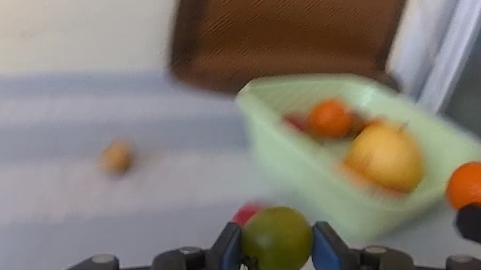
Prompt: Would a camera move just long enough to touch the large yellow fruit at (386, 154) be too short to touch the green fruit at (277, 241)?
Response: No

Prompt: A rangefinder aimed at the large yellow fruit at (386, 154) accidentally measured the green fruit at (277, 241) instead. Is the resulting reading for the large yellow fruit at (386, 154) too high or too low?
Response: Too low

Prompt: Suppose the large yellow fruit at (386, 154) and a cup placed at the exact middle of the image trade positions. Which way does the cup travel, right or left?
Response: Right

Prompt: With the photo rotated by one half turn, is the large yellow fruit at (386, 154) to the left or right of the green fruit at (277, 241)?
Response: Left

